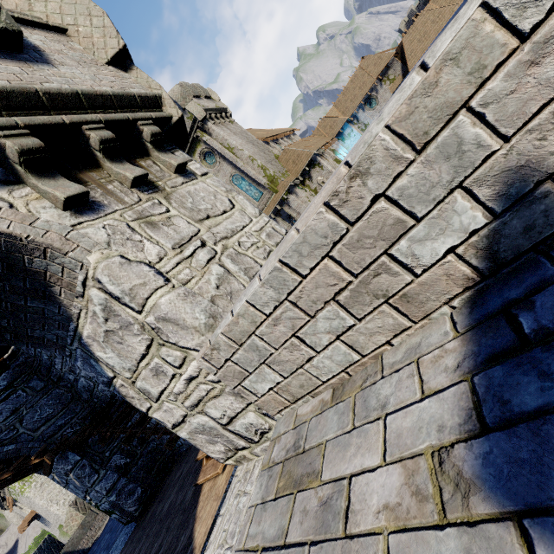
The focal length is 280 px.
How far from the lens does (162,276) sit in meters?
2.90

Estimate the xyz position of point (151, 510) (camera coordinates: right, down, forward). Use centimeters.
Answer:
(-324, 600, 712)

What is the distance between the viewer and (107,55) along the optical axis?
15.7 ft

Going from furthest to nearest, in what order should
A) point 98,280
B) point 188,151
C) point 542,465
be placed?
point 188,151, point 98,280, point 542,465

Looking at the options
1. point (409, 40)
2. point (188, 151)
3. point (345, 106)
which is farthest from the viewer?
point (345, 106)

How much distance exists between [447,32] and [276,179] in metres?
28.8

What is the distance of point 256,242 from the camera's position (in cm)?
462

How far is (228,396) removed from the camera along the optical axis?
3174 mm

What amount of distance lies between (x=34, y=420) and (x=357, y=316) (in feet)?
33.1

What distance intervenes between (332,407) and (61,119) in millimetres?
4329

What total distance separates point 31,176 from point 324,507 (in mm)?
3934

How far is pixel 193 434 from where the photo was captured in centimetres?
395

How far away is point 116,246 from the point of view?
10.1ft

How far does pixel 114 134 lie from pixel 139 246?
2.11 m

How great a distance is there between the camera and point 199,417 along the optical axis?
3.63 metres

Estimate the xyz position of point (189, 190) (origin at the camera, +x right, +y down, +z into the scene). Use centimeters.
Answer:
(-144, -141, 454)

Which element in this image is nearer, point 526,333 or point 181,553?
point 526,333

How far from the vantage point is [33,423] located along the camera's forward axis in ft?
25.2

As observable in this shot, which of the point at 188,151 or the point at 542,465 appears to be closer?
the point at 542,465

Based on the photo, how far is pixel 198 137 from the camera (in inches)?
1113

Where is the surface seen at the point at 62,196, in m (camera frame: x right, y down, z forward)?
(-2.24, -0.85, 2.90)

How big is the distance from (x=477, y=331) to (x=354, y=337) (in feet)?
2.42

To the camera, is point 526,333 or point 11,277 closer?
point 526,333
